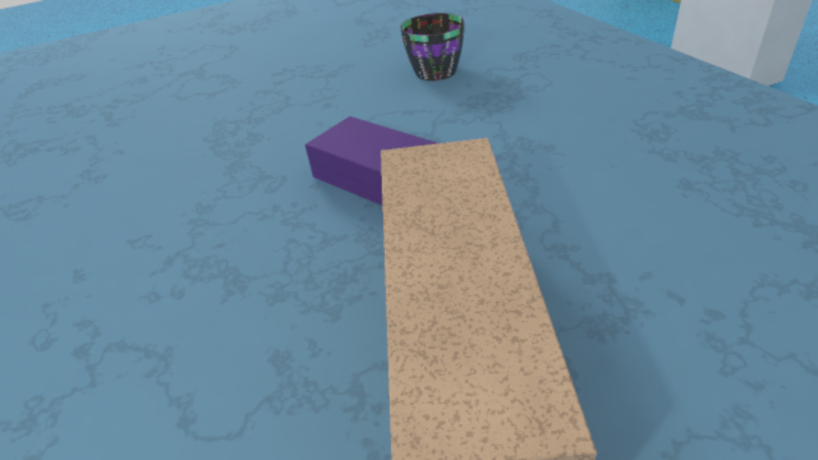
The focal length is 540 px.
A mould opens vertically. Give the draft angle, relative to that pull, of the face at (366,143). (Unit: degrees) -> 90°
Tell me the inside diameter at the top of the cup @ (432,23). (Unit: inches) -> 3 inches
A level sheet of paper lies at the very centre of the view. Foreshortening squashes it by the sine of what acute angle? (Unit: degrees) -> 39°
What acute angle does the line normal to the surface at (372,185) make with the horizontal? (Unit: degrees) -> 0°
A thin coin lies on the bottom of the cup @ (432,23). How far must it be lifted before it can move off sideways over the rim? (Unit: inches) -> 2 inches
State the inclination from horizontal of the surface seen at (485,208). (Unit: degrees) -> 0°
